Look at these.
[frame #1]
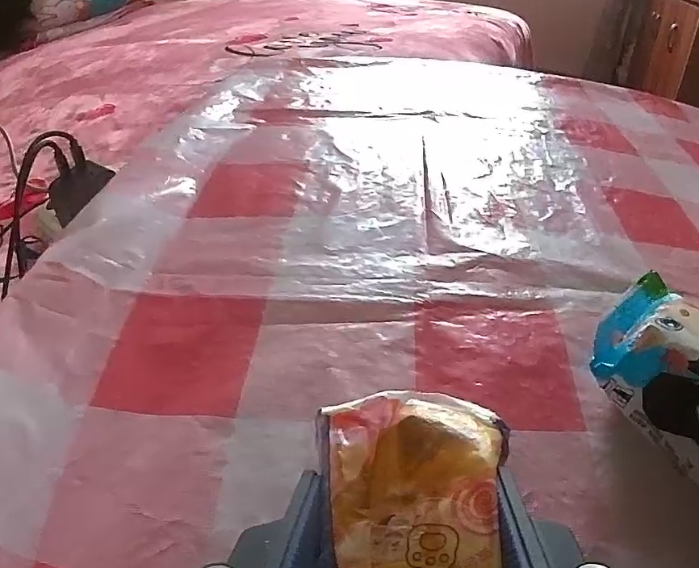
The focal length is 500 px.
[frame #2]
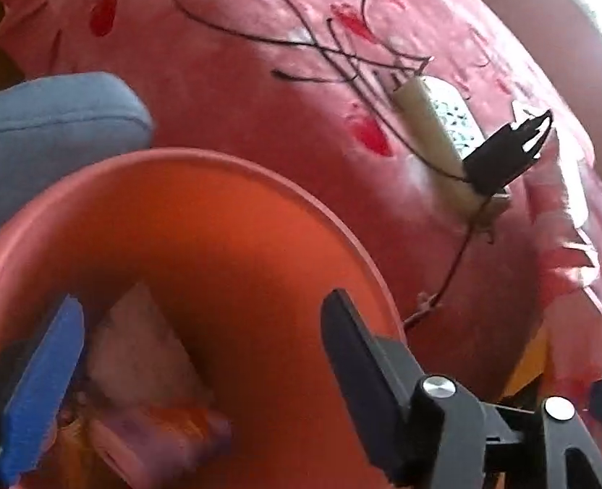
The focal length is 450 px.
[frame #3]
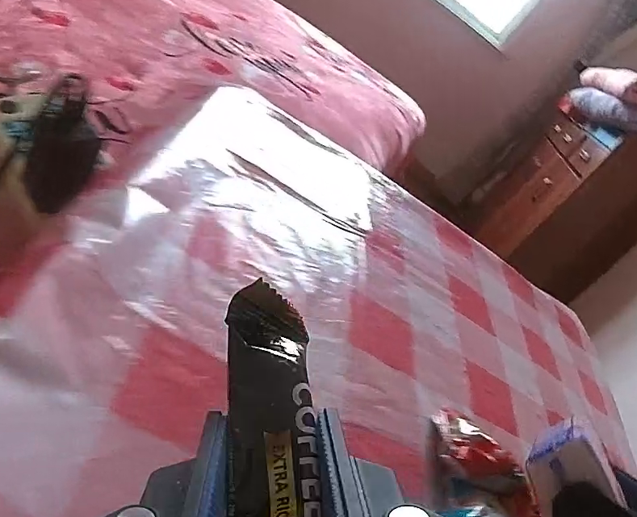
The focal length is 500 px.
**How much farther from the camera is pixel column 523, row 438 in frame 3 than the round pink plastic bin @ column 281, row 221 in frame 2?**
94 mm

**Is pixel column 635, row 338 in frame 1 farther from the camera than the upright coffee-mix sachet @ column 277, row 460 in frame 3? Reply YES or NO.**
YES

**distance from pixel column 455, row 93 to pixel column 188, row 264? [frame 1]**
265 mm

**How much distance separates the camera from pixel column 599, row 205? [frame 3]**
1453 mm

